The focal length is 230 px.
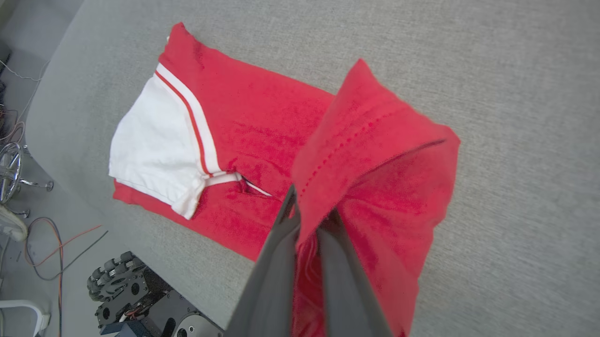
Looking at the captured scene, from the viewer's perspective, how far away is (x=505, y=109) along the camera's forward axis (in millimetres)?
142

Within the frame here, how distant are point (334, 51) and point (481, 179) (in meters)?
0.142

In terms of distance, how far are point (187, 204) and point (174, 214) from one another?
0.024m

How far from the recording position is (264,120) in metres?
0.192

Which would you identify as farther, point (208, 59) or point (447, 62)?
point (208, 59)

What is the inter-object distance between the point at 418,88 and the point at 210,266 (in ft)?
0.722

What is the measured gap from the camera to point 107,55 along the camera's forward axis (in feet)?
1.019

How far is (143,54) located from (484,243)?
38.4cm

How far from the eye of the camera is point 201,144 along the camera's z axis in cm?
20.4

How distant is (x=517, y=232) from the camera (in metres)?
0.130

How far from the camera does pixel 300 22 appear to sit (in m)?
0.205

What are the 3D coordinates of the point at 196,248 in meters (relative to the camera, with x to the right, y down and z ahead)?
(-0.093, 0.074, 0.207)

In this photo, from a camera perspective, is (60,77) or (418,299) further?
(60,77)

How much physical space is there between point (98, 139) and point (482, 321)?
41.7cm

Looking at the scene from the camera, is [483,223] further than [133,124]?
No

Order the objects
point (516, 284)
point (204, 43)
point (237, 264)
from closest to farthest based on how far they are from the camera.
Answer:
point (516, 284) → point (237, 264) → point (204, 43)

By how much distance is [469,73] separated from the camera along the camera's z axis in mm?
153

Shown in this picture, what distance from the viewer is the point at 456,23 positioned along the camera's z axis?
0.162m

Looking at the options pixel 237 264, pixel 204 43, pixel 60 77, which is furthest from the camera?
pixel 60 77

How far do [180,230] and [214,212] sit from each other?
1.88 inches

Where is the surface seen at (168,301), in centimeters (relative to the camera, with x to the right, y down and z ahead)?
(-25.9, 26.7, 44.7)

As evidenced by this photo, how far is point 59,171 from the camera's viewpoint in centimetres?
31.5

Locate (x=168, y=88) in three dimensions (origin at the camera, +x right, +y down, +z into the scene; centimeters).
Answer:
(-13.0, -7.8, 22.6)
